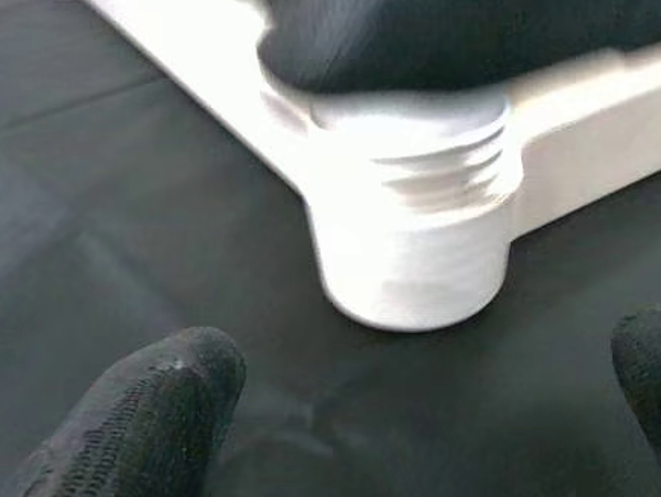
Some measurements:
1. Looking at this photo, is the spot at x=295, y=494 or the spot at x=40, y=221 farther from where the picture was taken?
Farther: the spot at x=40, y=221
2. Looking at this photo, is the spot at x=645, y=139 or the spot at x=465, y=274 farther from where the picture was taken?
Farther: the spot at x=645, y=139
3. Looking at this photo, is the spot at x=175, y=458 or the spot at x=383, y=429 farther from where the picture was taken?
Farther: the spot at x=383, y=429
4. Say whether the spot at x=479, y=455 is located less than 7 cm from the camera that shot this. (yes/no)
No
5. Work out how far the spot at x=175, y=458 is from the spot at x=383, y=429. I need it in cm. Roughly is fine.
About 8 cm, straight-line.
